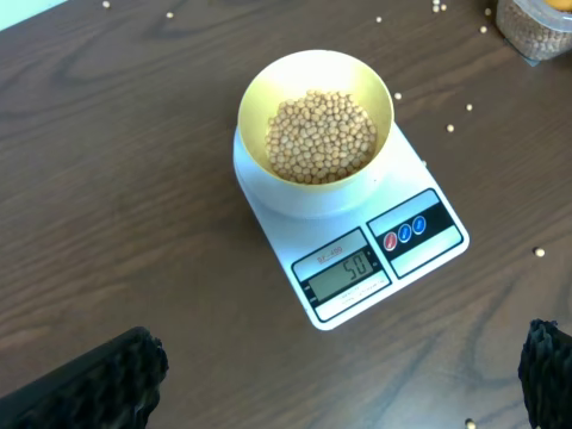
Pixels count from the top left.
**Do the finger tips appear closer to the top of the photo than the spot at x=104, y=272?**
no

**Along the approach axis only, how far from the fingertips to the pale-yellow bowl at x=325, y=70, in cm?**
about 27.8 centimeters

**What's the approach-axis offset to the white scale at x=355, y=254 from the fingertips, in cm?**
about 20.8 centimeters

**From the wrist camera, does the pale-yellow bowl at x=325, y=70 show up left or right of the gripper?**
left

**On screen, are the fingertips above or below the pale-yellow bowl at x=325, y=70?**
below

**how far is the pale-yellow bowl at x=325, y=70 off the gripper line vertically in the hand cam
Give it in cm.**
up: 3.8 centimeters

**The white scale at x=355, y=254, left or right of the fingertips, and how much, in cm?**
right: 1.0 centimeters

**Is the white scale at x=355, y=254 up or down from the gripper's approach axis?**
down

